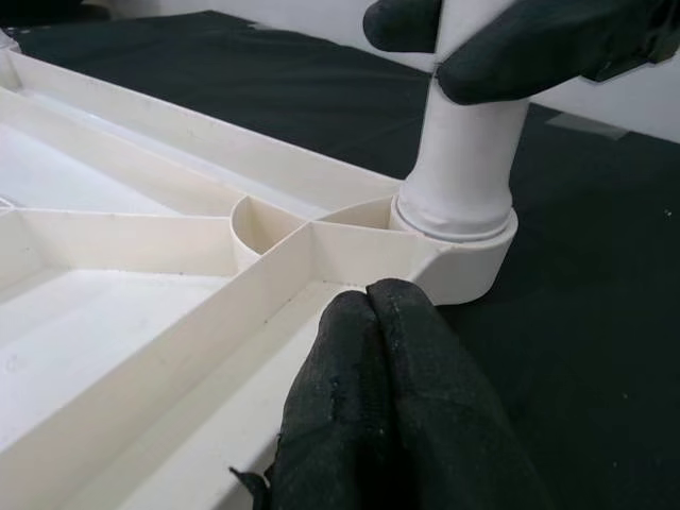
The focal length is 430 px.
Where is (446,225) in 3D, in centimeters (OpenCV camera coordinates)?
(4.6, -1.3, 18.6)

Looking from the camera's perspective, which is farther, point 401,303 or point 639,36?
point 639,36

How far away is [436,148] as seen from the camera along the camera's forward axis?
0.18 meters

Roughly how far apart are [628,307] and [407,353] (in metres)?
0.20

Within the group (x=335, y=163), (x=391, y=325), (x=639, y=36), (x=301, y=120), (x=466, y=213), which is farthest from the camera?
(x=301, y=120)

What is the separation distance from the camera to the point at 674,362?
192 millimetres

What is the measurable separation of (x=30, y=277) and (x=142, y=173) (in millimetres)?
87

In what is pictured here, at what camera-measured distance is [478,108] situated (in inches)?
6.35

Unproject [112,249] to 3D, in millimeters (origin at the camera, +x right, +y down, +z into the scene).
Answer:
(-113, -3, 213)

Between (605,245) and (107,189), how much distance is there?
314 millimetres

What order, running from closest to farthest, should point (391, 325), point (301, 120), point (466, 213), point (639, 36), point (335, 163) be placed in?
point (391, 325) → point (639, 36) → point (466, 213) → point (335, 163) → point (301, 120)

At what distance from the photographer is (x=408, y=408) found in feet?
0.20

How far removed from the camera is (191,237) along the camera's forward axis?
0.21 meters

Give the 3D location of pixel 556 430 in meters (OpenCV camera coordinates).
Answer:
(0.085, 0.069, 0.166)

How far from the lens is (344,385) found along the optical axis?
0.06m

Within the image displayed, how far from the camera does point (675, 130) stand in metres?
0.39

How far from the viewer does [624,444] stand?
0.16 metres

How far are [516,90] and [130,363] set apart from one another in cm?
15.5

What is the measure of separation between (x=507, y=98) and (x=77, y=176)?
0.28 m

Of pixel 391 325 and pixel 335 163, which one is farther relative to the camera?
pixel 335 163

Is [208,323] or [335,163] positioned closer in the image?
[208,323]

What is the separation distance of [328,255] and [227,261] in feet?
0.17

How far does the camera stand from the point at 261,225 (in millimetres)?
218
